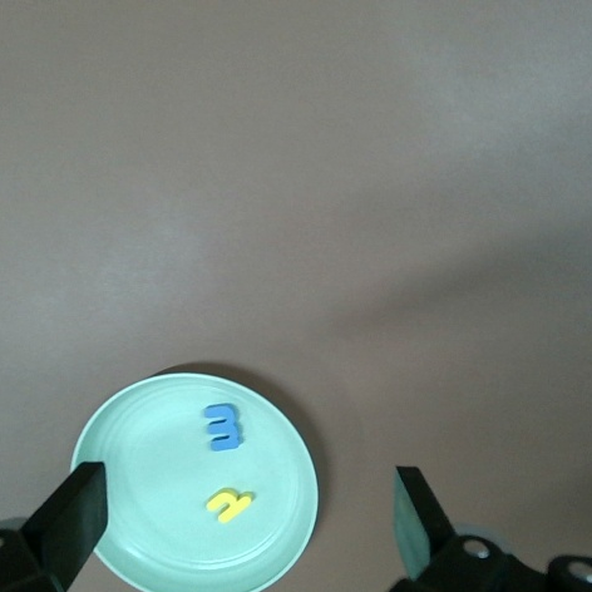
If I poke the green plate @ (116, 439) on its right side, will it slide toward the centre of the photo? No
To move the green plate @ (116, 439) closer to the middle of the picture, which way would it have to go, left or right? Right
